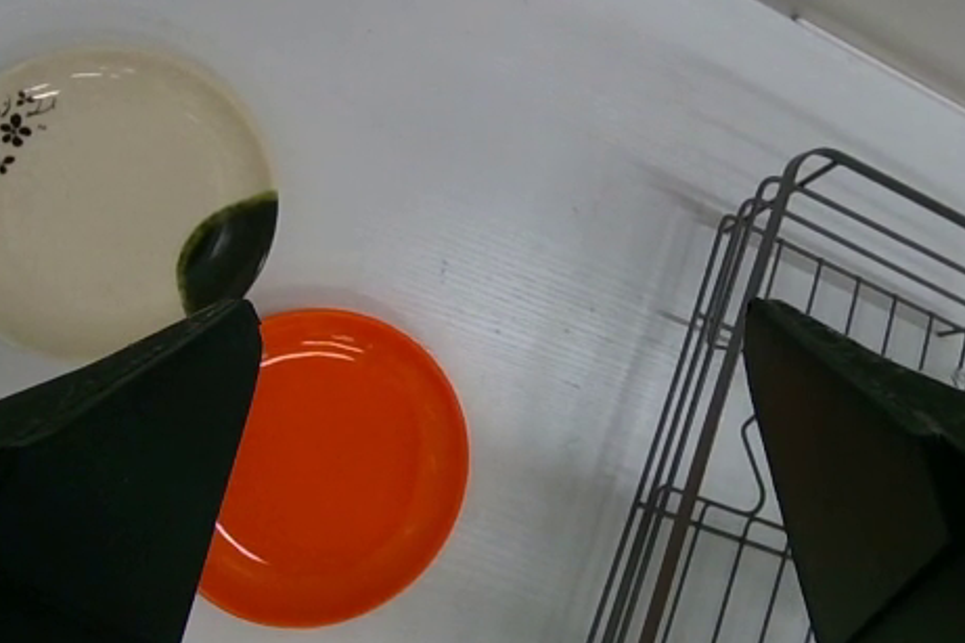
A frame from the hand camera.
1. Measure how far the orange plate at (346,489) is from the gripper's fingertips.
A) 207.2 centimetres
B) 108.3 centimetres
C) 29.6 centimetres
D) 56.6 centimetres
C
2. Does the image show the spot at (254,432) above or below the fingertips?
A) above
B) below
B
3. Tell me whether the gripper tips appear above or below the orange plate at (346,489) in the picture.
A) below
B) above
B
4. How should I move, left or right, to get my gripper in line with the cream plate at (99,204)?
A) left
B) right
A
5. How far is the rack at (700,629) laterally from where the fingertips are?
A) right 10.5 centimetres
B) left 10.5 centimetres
A
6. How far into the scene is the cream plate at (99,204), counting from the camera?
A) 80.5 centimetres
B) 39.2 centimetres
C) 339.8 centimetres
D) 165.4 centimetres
B
